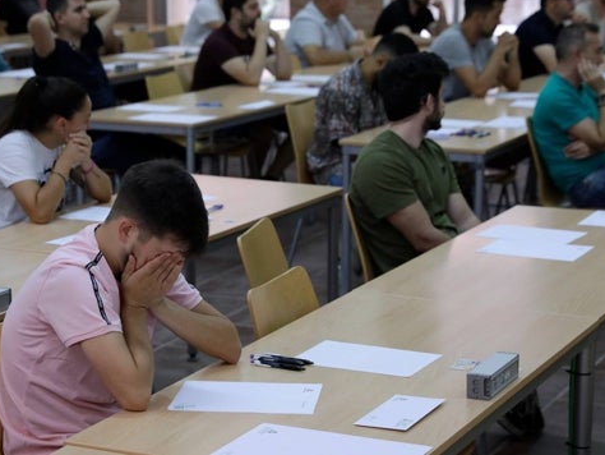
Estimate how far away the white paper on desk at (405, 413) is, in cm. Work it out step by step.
Opposite edges: (354, 423), (444, 400)
Actual size ≈ 18.7 cm
Apparent size = √((444 - 354)² + (423 - 400)²) = 93 px
Focal length ≈ 1320 px
Distance from the camera = focal length · actual size / apparent size = 1320 · 18.7 / 93 = 265.4 cm
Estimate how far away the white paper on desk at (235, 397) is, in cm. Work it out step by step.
Opposite edges: (174, 395), (318, 399)
Actual size ≈ 30.1 cm
Apparent size = √((318 - 174)² + (399 - 395)²) = 144 px
Distance from the camera = focal length · actual size / apparent size = 1320 · 30.1 / 144 = 275.9 cm
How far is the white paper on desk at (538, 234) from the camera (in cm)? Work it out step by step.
Opposite edges: (482, 230), (582, 236)
Actual size ≈ 32.4 cm
Apparent size = √((582 - 482)² + (236 - 230)²) = 100 px
Distance from the camera = focal length · actual size / apparent size = 1320 · 32.4 / 100 = 427.7 cm
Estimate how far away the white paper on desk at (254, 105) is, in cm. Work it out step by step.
Opposite edges: (238, 108), (274, 101)
Actual size ≈ 19.8 cm
Apparent size = √((274 - 238)² + (108 - 101)²) = 37 px
Distance from the camera = focal length · actual size / apparent size = 1320 · 19.8 / 37 = 706.4 cm
